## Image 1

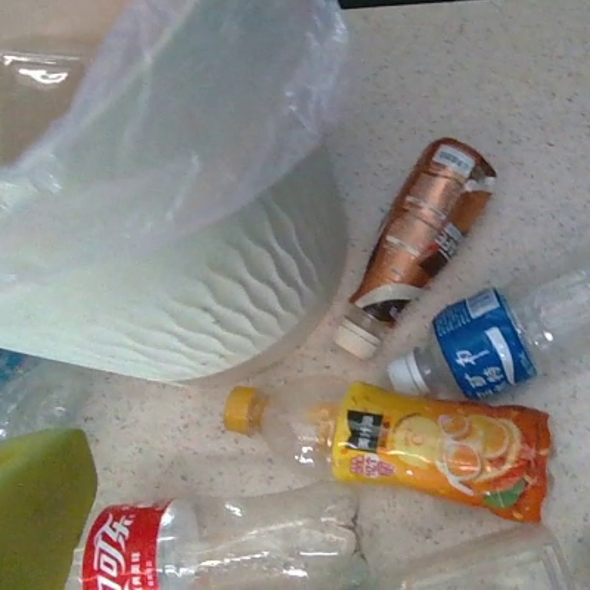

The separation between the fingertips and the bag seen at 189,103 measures 11.5 centimetres.
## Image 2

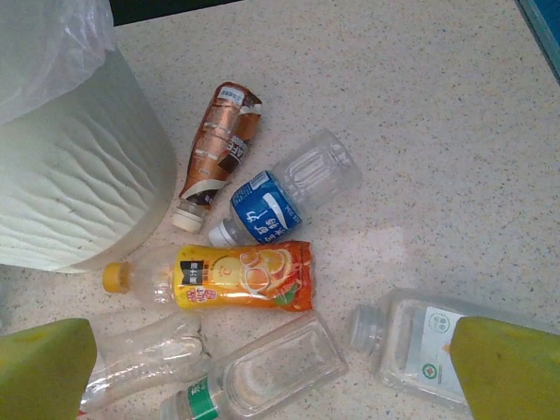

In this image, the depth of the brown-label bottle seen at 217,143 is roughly 37.6 centimetres.
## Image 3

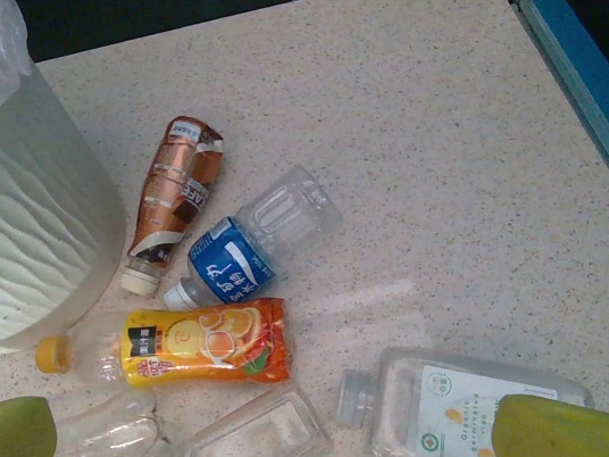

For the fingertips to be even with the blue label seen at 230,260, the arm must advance 24.2 centimetres.
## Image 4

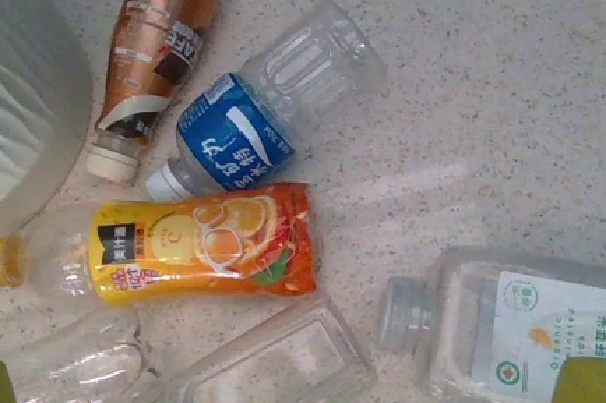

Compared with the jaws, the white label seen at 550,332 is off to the right.
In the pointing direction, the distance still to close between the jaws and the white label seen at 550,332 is 14.0 centimetres.
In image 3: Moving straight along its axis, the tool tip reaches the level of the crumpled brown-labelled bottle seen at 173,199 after 30.0 centimetres.
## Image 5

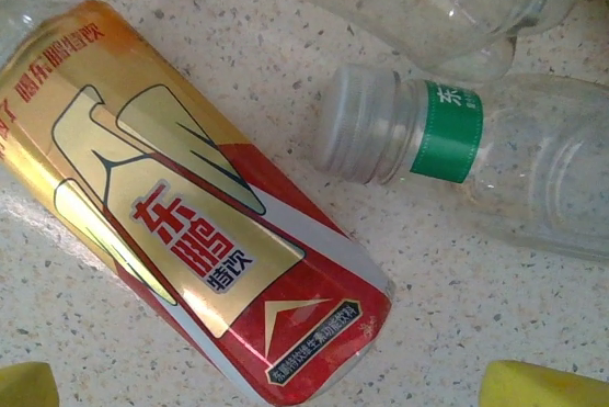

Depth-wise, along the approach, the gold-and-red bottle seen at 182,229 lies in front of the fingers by 4.4 centimetres.
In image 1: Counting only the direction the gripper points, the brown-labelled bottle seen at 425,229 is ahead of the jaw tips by 28.9 centimetres.
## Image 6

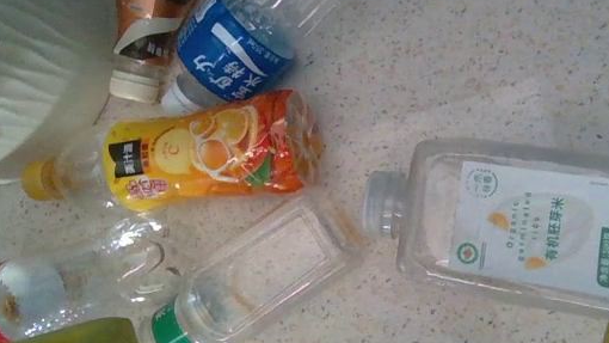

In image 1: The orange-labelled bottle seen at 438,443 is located 25.4 centimetres from the end effector's fingertips.
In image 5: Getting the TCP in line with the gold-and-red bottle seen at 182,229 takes 2.4 centimetres left and 1.4 centimetres up.
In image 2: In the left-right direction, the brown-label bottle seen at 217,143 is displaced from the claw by 5.4 centimetres left.
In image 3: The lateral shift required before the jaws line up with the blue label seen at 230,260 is 3.0 centimetres left.
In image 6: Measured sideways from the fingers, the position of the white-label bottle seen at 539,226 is 9.2 centimetres right.
